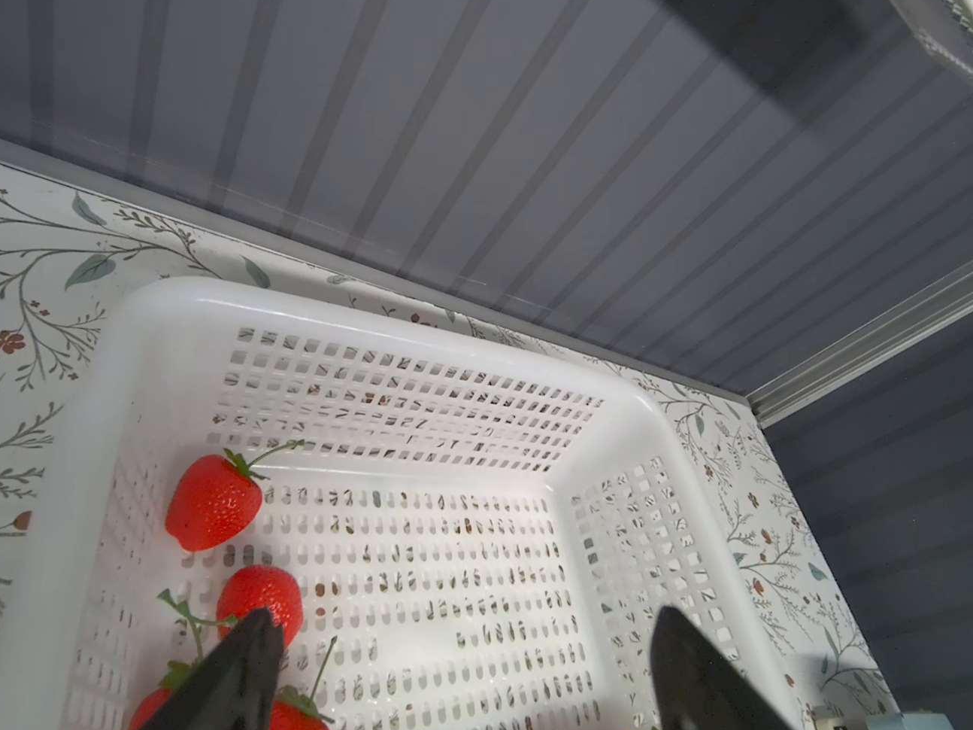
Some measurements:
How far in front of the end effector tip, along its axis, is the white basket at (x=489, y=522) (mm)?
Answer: approx. 209 millimetres
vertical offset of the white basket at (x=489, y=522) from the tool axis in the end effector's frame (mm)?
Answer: 183 millimetres down
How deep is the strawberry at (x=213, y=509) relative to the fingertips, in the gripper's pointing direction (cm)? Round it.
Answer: approx. 12 centimetres
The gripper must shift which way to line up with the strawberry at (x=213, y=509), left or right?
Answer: left
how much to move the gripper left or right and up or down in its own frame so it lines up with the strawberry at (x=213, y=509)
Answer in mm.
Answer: 120 millimetres left, 89 millimetres down
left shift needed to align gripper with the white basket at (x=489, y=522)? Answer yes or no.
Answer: no
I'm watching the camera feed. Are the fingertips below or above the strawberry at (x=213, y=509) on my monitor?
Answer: below
